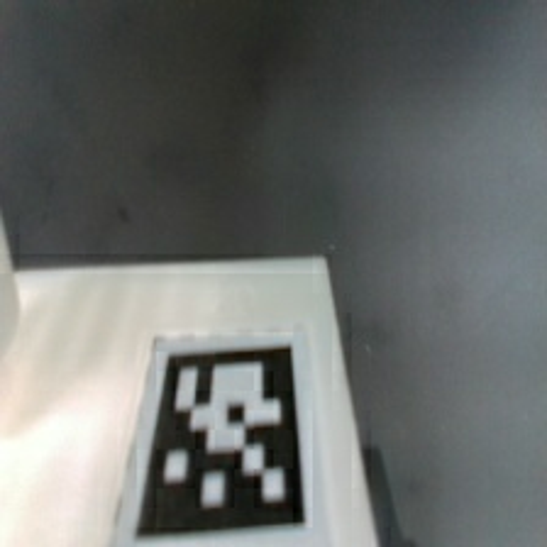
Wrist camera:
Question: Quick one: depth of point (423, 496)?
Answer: 16.7 cm

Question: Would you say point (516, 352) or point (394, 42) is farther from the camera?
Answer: point (516, 352)

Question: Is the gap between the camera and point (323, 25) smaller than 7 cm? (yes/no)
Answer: no

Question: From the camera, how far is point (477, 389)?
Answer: 14.7 cm

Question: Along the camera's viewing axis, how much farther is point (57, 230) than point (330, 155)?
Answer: 3.3 cm

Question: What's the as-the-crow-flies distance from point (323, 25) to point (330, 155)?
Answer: 2.4 cm

